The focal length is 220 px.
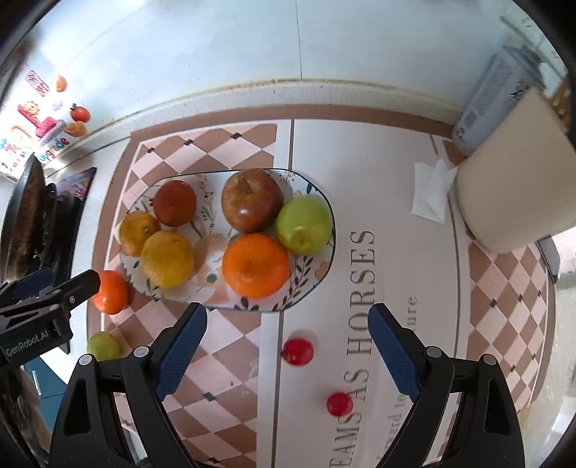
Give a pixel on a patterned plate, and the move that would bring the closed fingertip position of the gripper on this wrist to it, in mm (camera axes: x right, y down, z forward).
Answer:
(316, 273), offset (28, -8, 86)

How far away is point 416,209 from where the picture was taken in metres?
0.241

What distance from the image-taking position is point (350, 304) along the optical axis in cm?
22.7

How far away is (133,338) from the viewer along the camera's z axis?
0.778 feet

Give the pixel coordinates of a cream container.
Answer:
[514,187]

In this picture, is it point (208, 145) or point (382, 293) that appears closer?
point (382, 293)

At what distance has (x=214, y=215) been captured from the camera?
0.259 m

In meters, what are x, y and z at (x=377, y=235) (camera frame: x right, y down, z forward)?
(0.106, -0.011, 0.242)

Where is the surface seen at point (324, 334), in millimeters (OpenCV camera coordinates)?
(41, 96, 222)

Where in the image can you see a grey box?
[493,97]

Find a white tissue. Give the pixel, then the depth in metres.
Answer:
(430, 196), 0.232 metres

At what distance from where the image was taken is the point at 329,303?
23.0 centimetres

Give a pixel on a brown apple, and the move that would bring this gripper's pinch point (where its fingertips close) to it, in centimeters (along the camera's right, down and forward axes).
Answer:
(252,201), offset (-3.2, -7.6, 6.9)

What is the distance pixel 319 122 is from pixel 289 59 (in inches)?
4.22

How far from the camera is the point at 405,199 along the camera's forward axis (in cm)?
25.0

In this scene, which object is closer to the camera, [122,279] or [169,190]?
[169,190]

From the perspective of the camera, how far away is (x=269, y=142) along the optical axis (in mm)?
287

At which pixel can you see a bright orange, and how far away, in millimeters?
[256,265], 190 millimeters

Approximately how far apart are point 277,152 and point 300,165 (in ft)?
0.124

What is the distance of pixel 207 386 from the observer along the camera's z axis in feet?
0.711

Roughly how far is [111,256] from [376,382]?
40.9cm

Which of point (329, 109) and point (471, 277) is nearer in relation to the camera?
point (471, 277)

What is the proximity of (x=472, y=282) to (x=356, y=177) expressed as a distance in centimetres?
21.4
